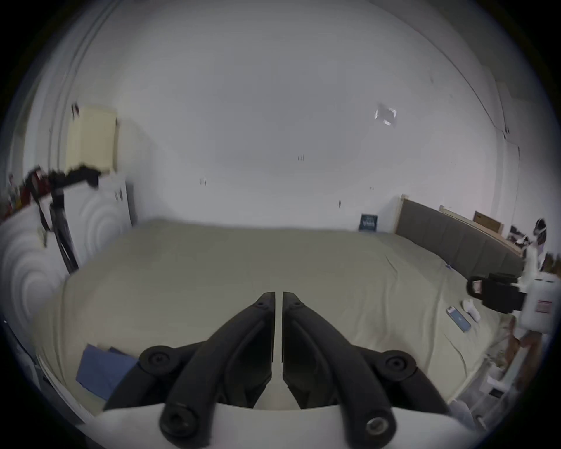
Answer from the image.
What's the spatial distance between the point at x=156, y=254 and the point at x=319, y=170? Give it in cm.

106.2 cm.

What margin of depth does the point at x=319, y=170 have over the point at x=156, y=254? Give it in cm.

48.9 cm.

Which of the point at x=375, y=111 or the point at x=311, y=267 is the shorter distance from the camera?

The point at x=311, y=267.

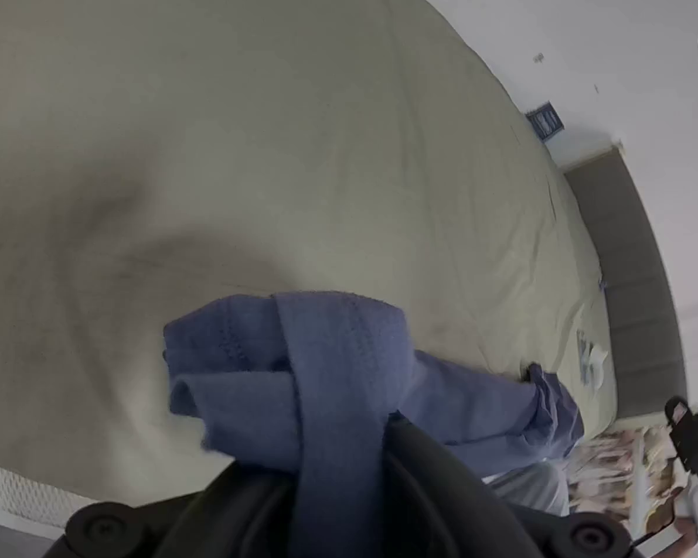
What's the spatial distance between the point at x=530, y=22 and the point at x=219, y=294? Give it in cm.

124.5 cm.

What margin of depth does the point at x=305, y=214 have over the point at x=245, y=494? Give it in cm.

17.4 cm.

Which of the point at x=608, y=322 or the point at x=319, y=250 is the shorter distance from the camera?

The point at x=319, y=250.

